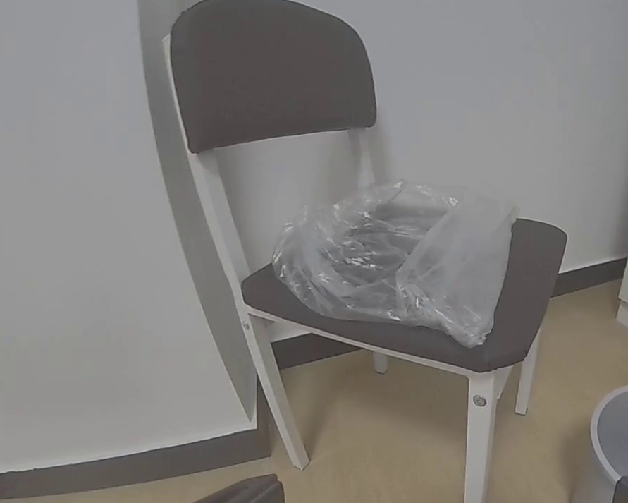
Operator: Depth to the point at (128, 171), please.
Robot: 52.6 centimeters
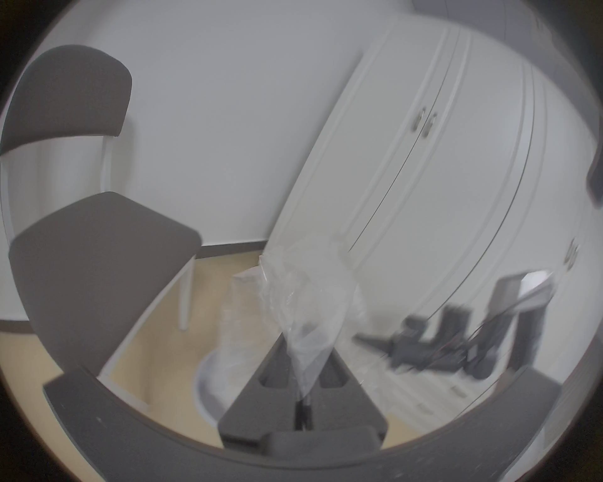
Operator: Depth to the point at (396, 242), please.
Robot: 52.9 centimeters
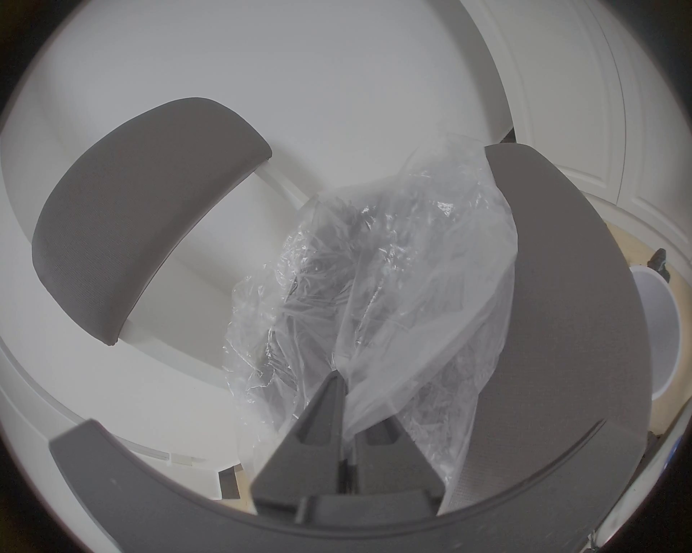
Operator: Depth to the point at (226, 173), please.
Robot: 22.3 centimeters
